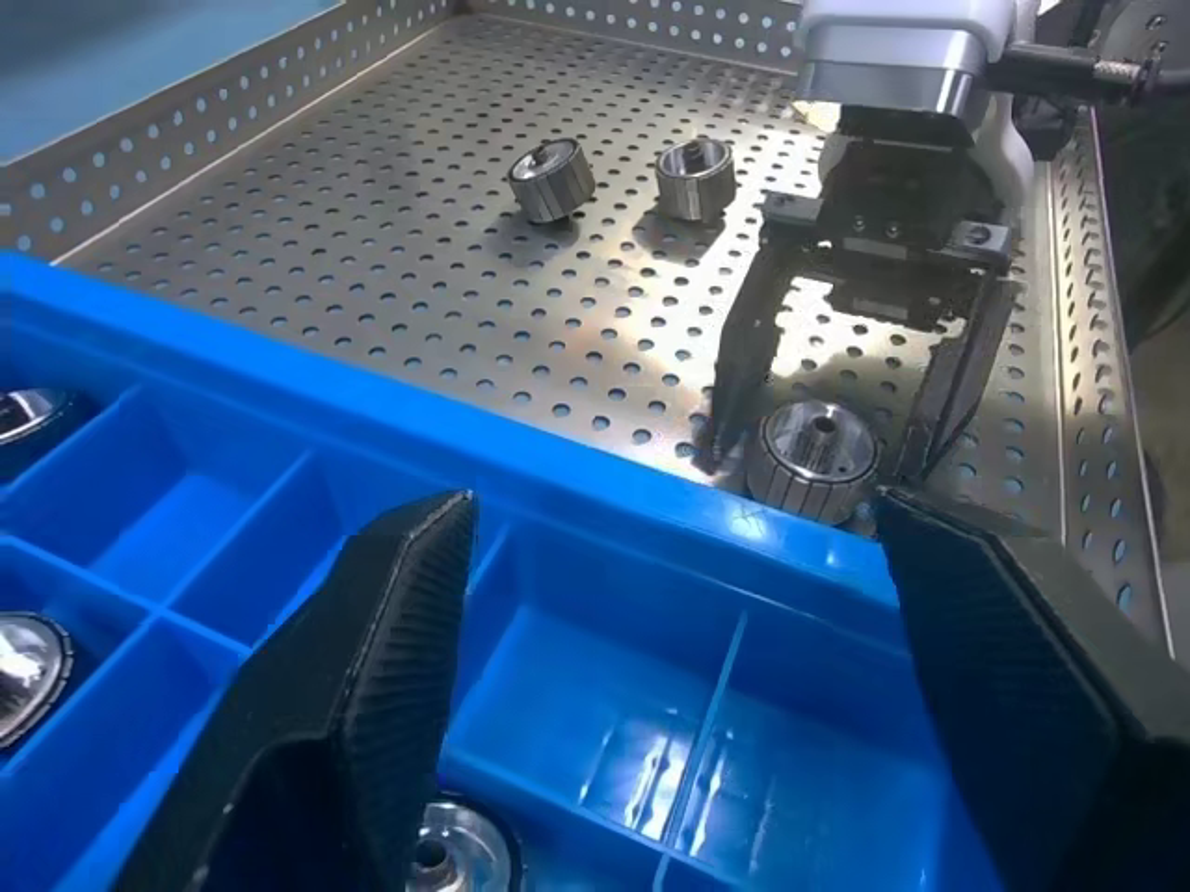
From the image, the width of the metal roller at 551,181 is estimated at 0.035 m.
